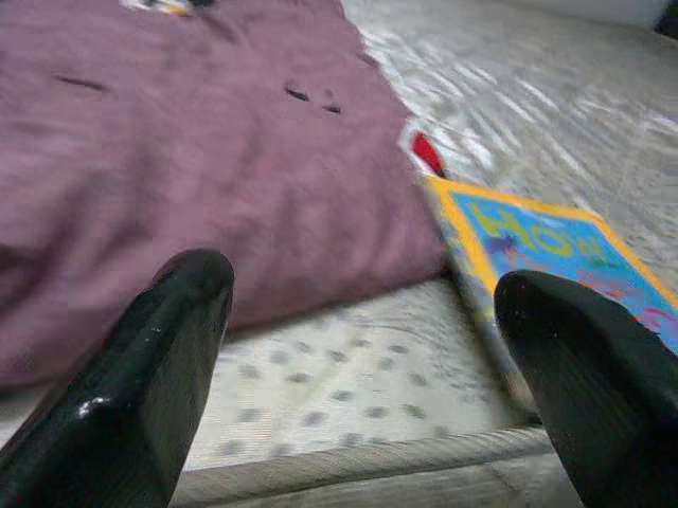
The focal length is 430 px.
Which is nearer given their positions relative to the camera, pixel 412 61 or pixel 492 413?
pixel 492 413

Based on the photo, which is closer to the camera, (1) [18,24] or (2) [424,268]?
(2) [424,268]

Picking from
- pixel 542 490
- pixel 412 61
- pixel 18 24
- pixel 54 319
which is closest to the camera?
pixel 54 319

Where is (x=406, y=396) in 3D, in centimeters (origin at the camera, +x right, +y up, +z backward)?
(2.8, -6.3, -18.7)

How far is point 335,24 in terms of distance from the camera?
1.948 ft

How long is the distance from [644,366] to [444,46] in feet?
2.518

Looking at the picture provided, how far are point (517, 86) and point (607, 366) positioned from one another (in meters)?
0.653

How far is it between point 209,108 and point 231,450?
177mm

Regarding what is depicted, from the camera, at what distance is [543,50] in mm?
870

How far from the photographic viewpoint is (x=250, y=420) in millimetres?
165

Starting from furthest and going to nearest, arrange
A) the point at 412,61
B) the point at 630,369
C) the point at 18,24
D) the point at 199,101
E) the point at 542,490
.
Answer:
the point at 412,61 → the point at 18,24 → the point at 199,101 → the point at 542,490 → the point at 630,369

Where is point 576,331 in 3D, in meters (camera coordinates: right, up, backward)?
(0.039, -0.013, -0.070)

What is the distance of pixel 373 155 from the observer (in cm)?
25.5

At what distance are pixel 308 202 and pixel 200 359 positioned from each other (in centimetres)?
13.6

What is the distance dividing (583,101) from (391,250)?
0.571 metres

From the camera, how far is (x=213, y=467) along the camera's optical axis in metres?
0.149

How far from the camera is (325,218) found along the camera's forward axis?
0.687 ft

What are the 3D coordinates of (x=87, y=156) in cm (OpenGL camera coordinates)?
(-9.8, 3.8, -16.4)

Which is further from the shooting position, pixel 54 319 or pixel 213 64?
pixel 213 64

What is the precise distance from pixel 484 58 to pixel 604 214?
0.448 meters

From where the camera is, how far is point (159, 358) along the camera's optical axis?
6.1 centimetres

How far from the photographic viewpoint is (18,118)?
27.1 cm

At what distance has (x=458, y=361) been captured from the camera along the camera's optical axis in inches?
8.22
